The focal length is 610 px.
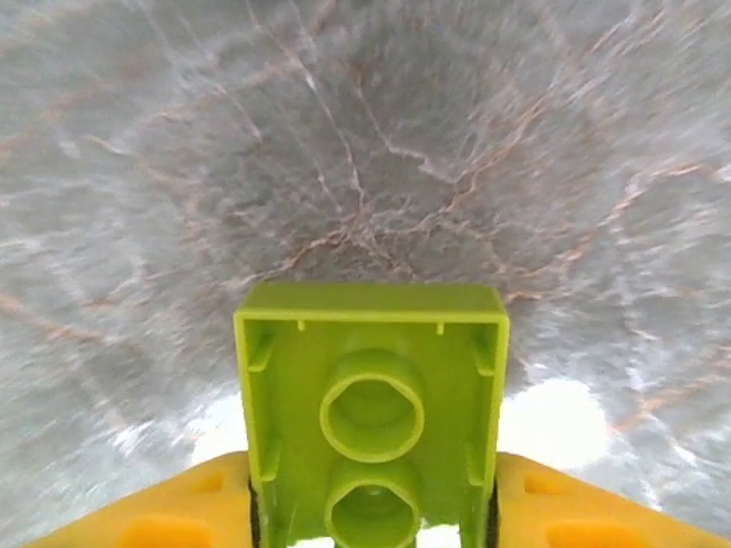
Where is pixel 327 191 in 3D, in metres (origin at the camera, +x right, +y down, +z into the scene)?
(-0.006, -0.014, 0.103)

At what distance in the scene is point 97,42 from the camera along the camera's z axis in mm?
98

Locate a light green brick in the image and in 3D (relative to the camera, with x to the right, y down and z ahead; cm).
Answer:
(374, 381), at (0.1, 1.4, 7.9)

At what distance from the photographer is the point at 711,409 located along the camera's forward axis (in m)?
0.112

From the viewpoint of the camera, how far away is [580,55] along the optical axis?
95 mm

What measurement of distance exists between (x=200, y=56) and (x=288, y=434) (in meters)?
0.061

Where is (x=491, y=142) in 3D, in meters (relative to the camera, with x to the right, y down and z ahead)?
(0.021, -0.022, 0.100)

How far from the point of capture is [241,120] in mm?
100

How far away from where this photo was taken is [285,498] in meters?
0.077

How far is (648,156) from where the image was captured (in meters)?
0.099

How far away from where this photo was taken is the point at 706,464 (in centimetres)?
11.6

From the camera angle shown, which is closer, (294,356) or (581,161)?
(294,356)

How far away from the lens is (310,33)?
9.6 centimetres

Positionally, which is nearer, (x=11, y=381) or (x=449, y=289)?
(x=449, y=289)

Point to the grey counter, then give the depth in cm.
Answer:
(110, 122), 10.1 cm

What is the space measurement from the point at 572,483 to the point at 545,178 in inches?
1.91

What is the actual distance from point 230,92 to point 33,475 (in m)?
0.085

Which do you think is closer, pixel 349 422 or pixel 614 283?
pixel 349 422

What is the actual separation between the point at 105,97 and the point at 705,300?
0.356 ft
